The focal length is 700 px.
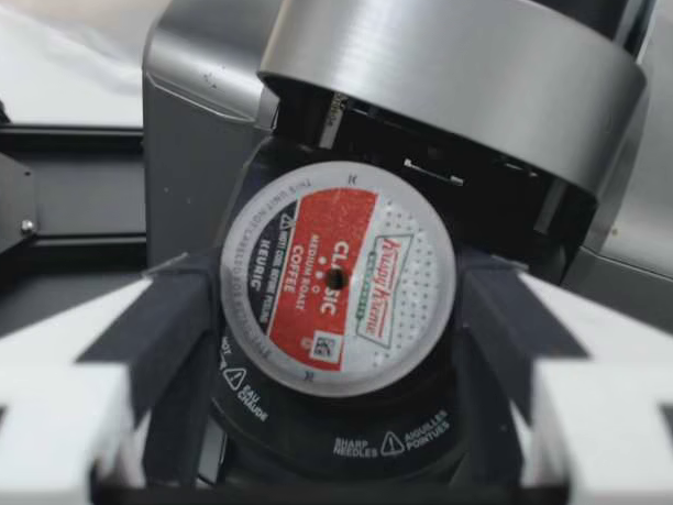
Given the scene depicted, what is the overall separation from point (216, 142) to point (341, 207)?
0.160 m

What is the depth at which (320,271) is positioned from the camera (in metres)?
0.114

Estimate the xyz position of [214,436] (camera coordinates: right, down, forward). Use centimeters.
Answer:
(-6.7, 10.2, 38.5)

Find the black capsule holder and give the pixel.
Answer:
[343, 437]

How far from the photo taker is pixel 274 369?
0.115 meters

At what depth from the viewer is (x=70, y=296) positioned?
0.534 metres

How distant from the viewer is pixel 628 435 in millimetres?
59

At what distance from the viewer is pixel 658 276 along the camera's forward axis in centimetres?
24.2

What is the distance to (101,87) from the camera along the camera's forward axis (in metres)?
0.773

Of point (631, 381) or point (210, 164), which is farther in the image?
point (210, 164)

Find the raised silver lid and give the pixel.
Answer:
[452,70]

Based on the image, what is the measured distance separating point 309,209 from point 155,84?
16.6cm

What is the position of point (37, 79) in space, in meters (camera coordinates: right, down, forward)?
(-0.322, -0.187, 0.755)

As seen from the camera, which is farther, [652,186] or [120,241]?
[120,241]

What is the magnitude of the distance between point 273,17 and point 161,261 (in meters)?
0.115

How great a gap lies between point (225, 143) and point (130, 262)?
34.6 centimetres

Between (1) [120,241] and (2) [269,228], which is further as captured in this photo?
(1) [120,241]

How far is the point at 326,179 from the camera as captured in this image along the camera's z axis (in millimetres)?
115

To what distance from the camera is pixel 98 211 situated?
608mm
